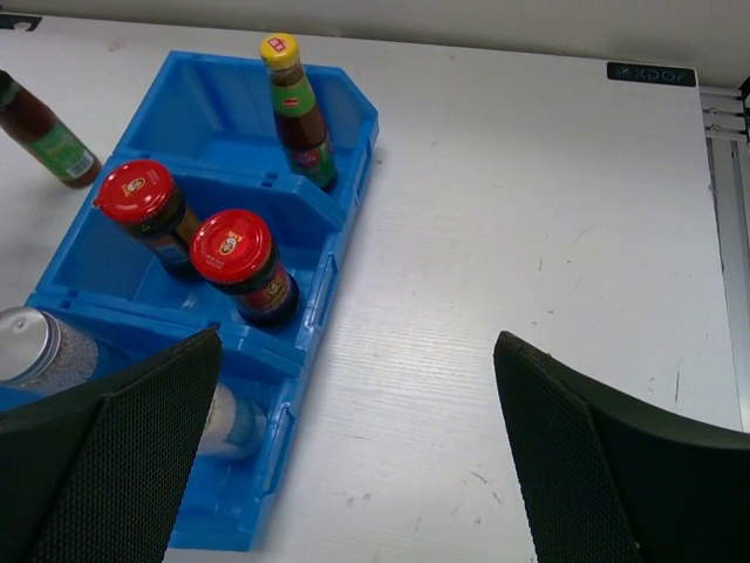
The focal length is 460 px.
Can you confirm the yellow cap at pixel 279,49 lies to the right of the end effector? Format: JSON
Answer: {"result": false}
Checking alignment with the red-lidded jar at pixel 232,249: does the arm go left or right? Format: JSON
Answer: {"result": "left"}
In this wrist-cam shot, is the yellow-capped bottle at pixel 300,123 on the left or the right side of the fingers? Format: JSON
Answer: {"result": "left"}
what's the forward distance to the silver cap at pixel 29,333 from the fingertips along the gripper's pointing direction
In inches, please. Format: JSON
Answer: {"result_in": 4.0}
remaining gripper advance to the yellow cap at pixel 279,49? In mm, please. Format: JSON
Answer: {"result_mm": 314}
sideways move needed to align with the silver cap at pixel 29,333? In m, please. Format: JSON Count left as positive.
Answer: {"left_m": 0.247}
